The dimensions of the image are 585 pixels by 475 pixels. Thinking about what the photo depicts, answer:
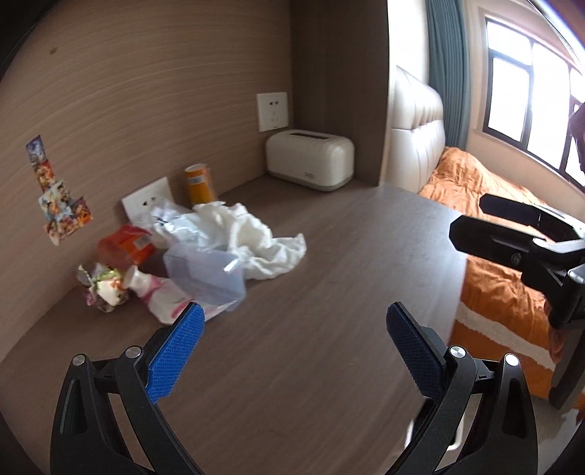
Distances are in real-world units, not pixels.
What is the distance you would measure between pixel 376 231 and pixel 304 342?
0.671ft

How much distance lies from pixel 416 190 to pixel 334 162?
0.587 metres

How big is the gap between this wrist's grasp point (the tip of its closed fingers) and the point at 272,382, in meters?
0.091

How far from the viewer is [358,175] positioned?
459 mm

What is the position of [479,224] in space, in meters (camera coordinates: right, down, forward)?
(0.087, -0.010, 0.078)

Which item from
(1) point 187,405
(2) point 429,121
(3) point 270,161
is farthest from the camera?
(2) point 429,121

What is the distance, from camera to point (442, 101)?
1458 millimetres

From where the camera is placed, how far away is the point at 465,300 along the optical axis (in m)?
0.581

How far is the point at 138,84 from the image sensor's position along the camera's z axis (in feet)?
0.674

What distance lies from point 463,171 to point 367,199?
4.467 feet

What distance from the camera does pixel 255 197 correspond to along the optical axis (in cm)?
41.1

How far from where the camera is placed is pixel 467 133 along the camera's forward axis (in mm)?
1516

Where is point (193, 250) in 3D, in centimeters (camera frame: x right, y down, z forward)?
(-10.4, 0.6, 22.0)

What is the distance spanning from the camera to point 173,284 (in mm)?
239

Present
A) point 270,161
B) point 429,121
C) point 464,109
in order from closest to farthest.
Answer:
point 270,161
point 429,121
point 464,109

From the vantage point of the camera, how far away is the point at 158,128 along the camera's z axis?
27.0cm

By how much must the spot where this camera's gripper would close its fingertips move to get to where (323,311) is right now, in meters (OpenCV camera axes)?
(0.031, 0.034, 0.091)

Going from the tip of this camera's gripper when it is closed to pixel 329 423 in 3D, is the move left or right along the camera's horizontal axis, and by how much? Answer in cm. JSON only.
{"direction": "right", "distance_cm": 2.9}

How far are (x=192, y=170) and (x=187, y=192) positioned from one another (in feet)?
0.208

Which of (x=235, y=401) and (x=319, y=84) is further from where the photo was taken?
(x=319, y=84)

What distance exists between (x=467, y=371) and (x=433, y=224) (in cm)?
34.7

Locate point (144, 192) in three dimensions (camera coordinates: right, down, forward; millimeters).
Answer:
(-234, -82, 293)

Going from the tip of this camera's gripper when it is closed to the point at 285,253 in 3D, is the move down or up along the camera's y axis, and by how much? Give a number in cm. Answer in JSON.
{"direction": "up", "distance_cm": 2.5}

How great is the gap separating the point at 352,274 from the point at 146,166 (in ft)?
1.117

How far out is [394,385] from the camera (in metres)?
0.154

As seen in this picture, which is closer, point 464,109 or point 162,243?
point 162,243

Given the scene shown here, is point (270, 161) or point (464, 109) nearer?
point (270, 161)
